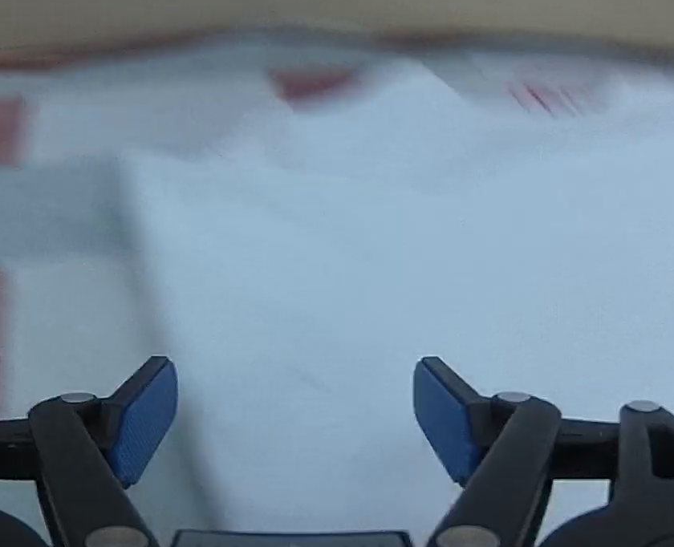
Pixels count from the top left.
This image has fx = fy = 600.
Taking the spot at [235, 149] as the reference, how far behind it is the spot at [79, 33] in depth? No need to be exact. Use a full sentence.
From the viewpoint, the spot at [79, 33] is farther than the spot at [235, 149] by approximately 48mm.
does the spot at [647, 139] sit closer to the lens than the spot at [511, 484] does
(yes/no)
no
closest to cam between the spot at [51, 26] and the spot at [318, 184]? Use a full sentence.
From the camera's viewpoint, the closer of the spot at [51, 26] and the spot at [318, 184] is the spot at [318, 184].
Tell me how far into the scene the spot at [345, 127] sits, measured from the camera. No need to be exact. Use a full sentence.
The spot at [345, 127] sits 288mm from the camera.
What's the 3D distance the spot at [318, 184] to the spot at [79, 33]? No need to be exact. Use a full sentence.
The distance separating the spot at [318, 184] and the spot at [79, 33] is roughly 185mm.
